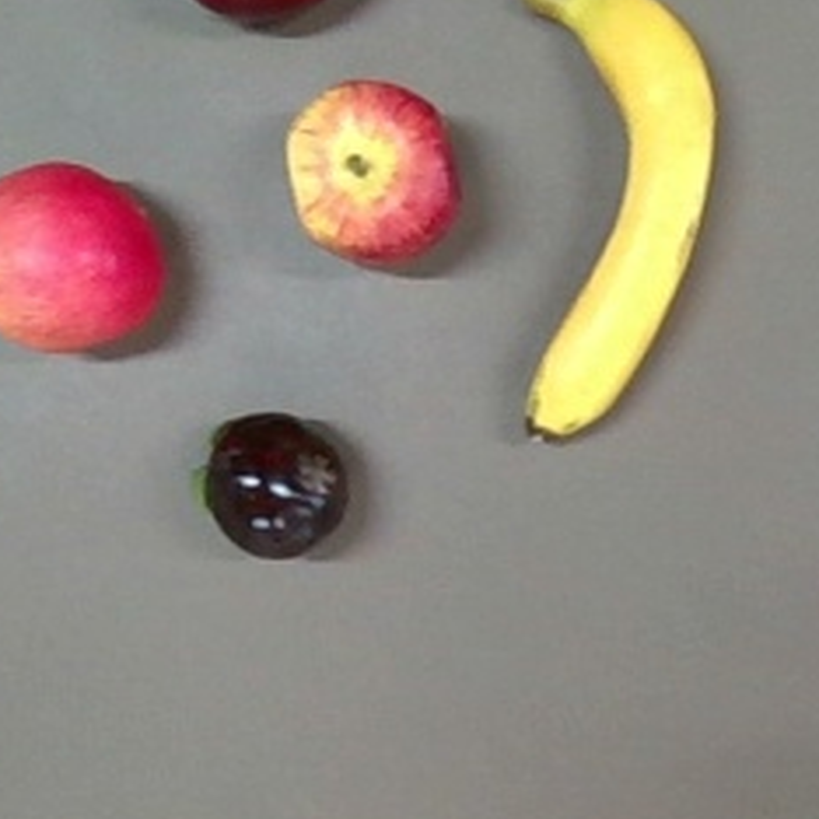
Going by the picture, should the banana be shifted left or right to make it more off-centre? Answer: right
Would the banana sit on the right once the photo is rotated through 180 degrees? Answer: no
